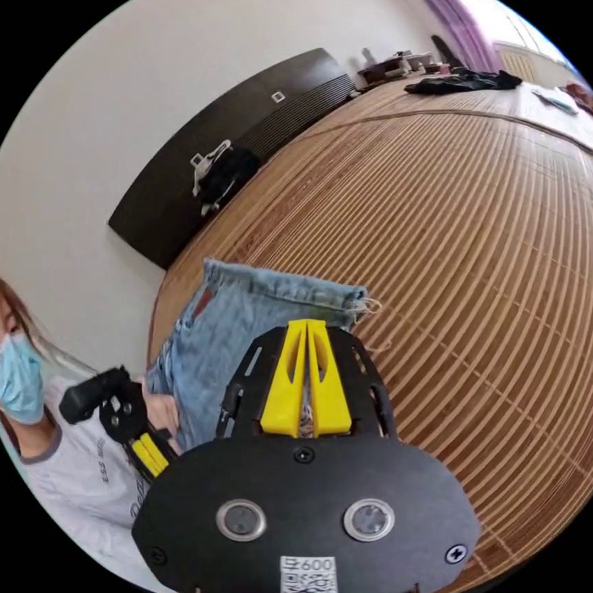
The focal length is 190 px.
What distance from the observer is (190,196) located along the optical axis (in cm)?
118.5

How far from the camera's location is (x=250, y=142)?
3.767 feet

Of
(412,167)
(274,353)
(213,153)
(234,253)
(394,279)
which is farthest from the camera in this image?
(213,153)

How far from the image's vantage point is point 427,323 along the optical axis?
5.11 inches

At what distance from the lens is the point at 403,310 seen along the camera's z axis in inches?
5.85

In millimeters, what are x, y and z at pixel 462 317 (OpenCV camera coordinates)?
(125, 15, 113)

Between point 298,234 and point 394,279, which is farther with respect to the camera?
point 298,234

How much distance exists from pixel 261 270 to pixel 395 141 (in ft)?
1.196

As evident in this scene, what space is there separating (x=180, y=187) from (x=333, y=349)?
1.573 metres

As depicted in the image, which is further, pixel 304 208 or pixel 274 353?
pixel 304 208

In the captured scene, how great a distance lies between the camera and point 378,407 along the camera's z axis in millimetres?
62

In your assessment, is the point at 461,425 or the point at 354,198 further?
the point at 354,198

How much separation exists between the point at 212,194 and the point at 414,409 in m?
1.081

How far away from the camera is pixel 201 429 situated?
22.4 centimetres

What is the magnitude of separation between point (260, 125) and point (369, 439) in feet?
5.627

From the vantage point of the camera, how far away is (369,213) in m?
0.231

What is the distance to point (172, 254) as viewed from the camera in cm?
132.0

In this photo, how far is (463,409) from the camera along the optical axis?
3.33 inches

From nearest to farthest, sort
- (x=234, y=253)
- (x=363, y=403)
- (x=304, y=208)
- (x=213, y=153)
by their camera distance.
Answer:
(x=363, y=403) → (x=304, y=208) → (x=234, y=253) → (x=213, y=153)

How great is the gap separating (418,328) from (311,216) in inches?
10.14

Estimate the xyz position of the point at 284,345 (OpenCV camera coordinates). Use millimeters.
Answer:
(-6, 24, 93)

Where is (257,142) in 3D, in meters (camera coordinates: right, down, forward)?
(-0.308, -1.135, 1.164)

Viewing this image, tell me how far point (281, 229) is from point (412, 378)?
33.4cm
